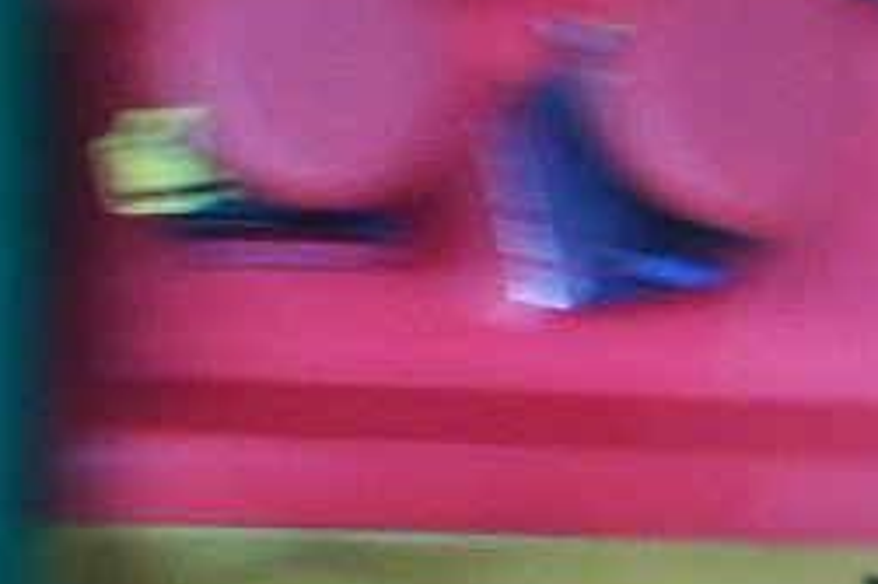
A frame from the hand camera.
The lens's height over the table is 289 mm.
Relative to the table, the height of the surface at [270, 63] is 80 mm.
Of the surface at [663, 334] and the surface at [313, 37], the surface at [663, 334] is lower.
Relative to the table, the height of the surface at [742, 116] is 80 mm.
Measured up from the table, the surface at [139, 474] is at 33 mm.
